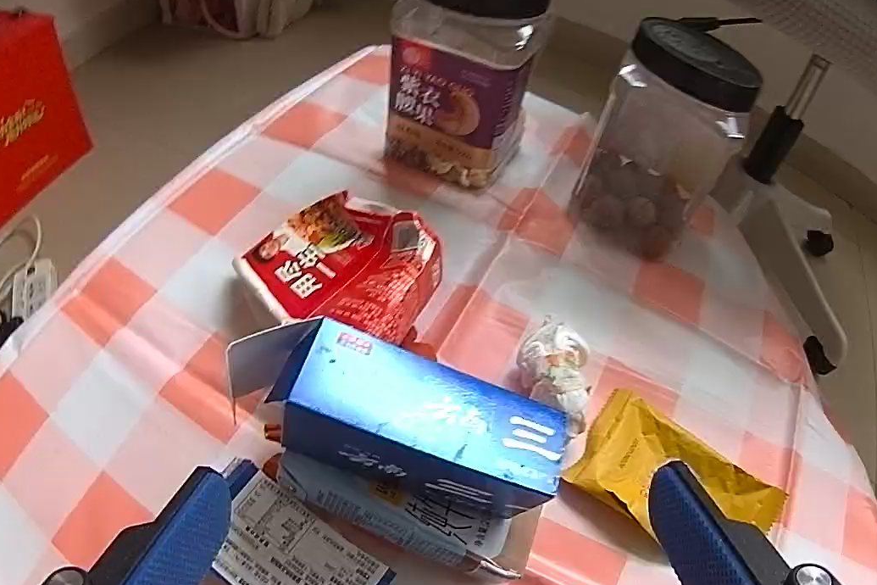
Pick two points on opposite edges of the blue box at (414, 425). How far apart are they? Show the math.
Physical span ≈ 13.0 cm
Endpoints: (230, 352), (558, 483)
Apparent span = √((558 − 230)² + (483 − 352)²) = 353 px
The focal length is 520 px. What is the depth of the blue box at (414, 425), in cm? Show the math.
Depth = focal length × physical span / apparent span = 520 × 13.0 / 353 = 19.2 cm
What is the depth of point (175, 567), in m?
0.081
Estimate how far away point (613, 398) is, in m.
0.306
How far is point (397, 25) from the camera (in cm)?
30.8
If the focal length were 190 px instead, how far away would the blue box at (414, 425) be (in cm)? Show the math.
Depth = focal length × physical span / apparent span = 190 × 13.0 / 353 = 7.0 cm
